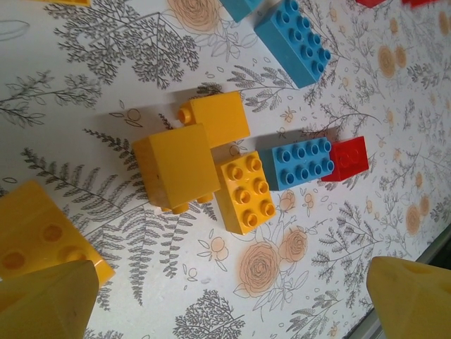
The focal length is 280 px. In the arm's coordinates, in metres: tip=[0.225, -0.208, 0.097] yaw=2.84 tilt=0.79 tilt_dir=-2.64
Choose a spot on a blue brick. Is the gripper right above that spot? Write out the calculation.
Blue brick: pixel (303, 164)
Spot straight below the gripper: (151, 239)
Gap right in the picture ≈ 0.112 m
Gap up in the picture ≈ 0.047 m
Picture right, in the arm's axes = (cos(yaw), sin(yaw)) = (cos(2.84), sin(2.84)) = (-0.955, 0.297)
Picture up, in the arm's axes = (-sin(yaw), cos(yaw)) = (-0.297, -0.955)
Move = gap right · picture right + gap up · picture up = 0.112 · (-0.955, 0.297) + 0.047 · (-0.297, -0.955) = (-0.121, -0.012) m
Target = tip + move = (0.225, -0.208) + (-0.121, -0.012) = (0.104, -0.220) m
Length of the move = √((-0.121)² + (-0.012)²) = 0.122 m
Lined up (within 0.02 m)? 0.122 ≥ 0.02, so no
